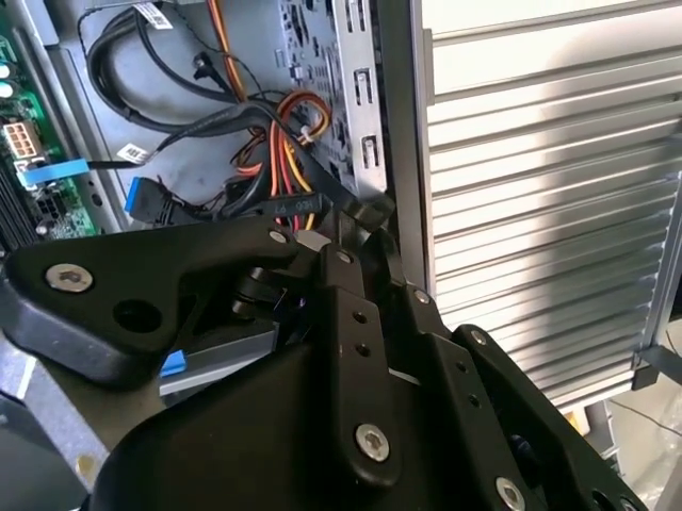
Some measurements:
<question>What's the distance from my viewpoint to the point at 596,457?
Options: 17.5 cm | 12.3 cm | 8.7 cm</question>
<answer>8.7 cm</answer>
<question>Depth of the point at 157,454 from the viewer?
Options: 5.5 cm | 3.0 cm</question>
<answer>5.5 cm</answer>
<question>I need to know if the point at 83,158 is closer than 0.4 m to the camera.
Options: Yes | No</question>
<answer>Yes</answer>
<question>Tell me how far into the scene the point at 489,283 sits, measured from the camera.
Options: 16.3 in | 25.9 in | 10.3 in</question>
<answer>16.3 in</answer>
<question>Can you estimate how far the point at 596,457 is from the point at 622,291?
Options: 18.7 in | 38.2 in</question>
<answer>18.7 in</answer>
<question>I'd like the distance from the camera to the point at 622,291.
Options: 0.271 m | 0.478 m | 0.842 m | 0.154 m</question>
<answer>0.478 m</answer>
